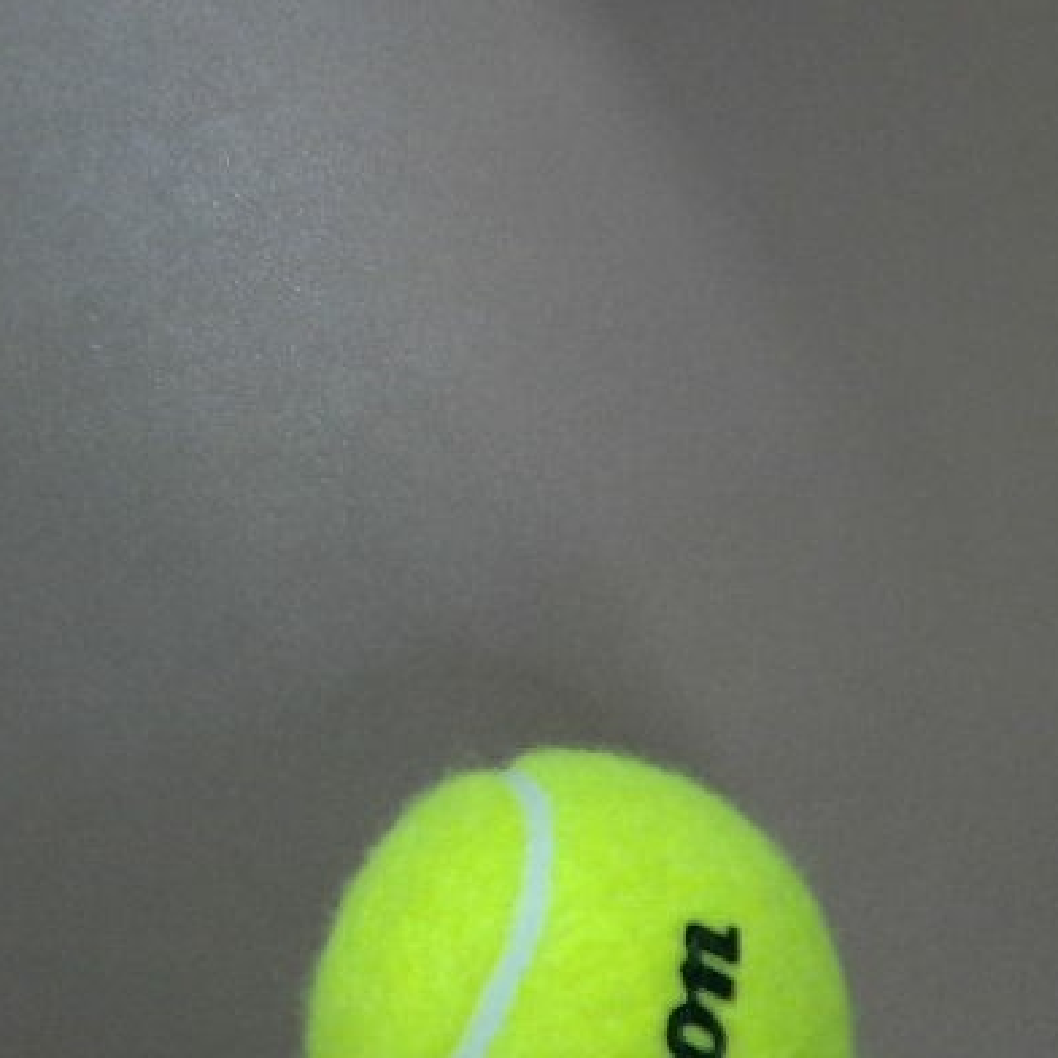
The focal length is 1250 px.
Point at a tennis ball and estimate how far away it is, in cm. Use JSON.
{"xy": [568, 902], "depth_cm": 13.6}
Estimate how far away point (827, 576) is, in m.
0.21
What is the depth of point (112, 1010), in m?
0.19
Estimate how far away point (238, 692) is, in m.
0.21
